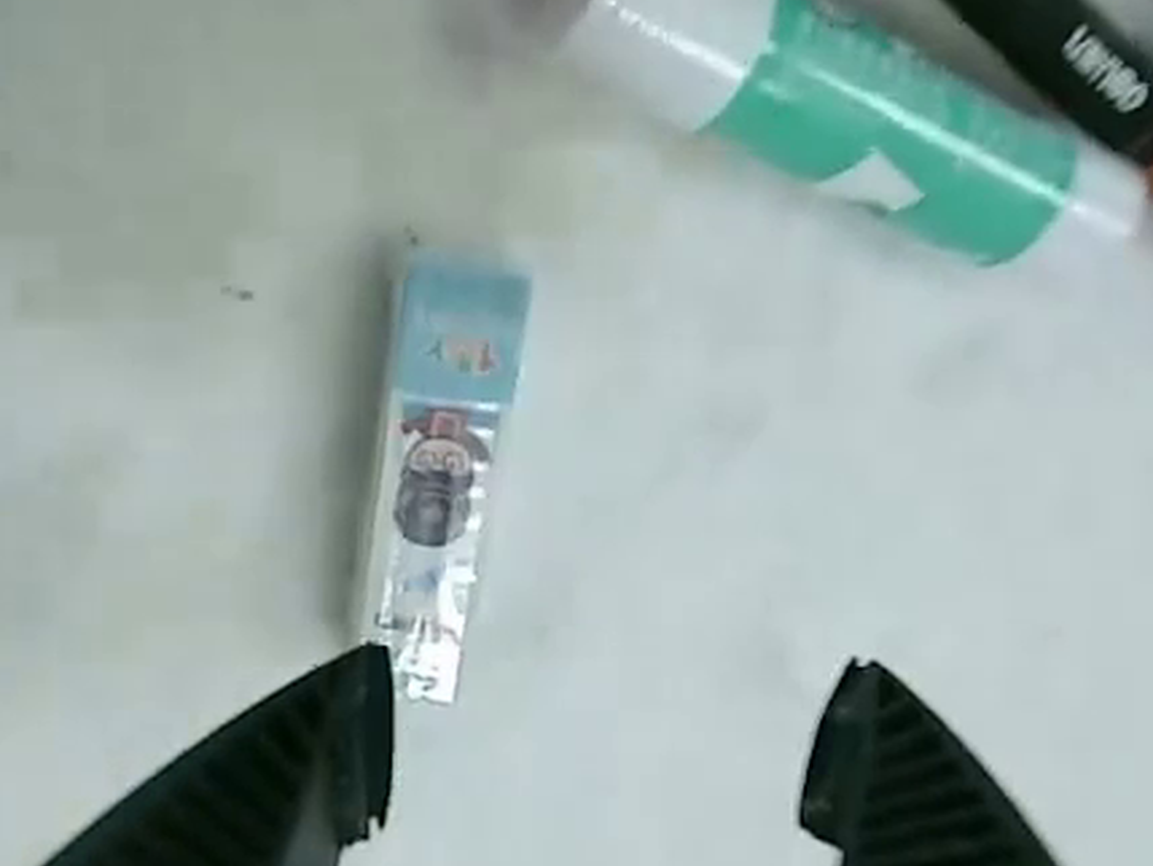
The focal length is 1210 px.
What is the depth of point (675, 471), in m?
0.179
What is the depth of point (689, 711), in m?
0.193
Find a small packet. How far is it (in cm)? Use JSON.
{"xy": [460, 310], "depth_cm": 15.6}
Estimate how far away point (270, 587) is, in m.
0.169
